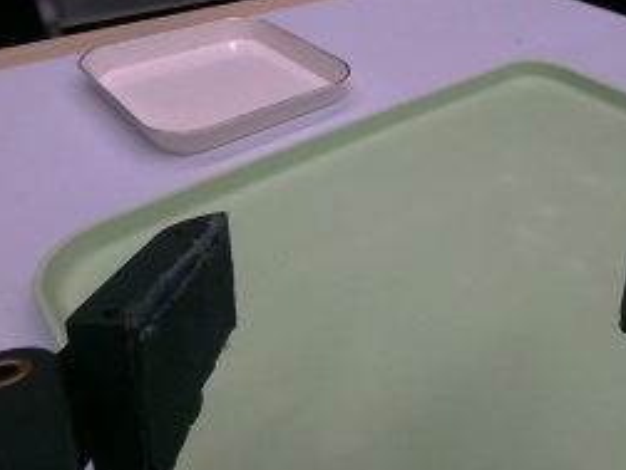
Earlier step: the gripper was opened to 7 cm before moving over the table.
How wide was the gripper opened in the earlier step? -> 7 cm
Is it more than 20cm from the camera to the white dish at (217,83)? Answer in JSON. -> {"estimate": true}
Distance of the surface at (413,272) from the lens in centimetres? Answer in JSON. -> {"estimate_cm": 25.4}
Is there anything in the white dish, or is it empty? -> It's empty
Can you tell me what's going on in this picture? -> A gripper's dark fingers are over a green tray on a pale table, with a shallow whitish dish sitting behind it.
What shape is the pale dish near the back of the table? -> Square with rounded corners
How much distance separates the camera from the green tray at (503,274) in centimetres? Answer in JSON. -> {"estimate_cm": 25.0}
